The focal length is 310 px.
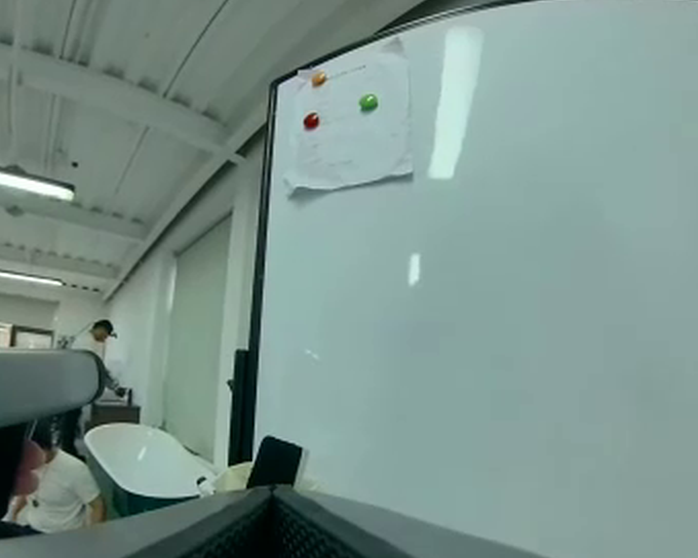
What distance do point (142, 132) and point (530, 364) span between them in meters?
2.767

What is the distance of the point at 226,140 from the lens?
2.093 metres

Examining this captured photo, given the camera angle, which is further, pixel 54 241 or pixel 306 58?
pixel 54 241

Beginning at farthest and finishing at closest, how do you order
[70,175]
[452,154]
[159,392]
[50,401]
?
[159,392]
[70,175]
[452,154]
[50,401]

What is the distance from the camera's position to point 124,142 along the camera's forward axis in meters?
2.063

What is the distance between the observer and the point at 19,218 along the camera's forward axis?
243.3 centimetres

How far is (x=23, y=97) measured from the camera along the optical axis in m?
1.326

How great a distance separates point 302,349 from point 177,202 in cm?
293.5

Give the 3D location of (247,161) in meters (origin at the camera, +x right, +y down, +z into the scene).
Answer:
(-0.735, -0.922, 2.246)

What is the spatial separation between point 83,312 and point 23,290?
3.386ft

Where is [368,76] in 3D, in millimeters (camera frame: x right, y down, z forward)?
(46, -352, 517)

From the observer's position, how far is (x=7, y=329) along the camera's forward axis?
2759mm

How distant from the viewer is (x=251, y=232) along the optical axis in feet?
6.713

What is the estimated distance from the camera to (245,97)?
76.59 inches

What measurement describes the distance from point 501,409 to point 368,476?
16.7 centimetres

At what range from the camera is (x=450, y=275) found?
364 millimetres

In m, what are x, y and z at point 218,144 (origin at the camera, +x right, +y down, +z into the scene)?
(-0.901, -1.016, 2.085)

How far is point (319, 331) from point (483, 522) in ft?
0.969

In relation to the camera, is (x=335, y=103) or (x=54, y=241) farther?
(x=54, y=241)

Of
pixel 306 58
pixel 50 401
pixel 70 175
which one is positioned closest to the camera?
pixel 50 401

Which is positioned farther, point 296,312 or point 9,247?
point 9,247

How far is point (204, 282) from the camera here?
8.946 ft

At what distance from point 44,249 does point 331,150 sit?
5136 mm
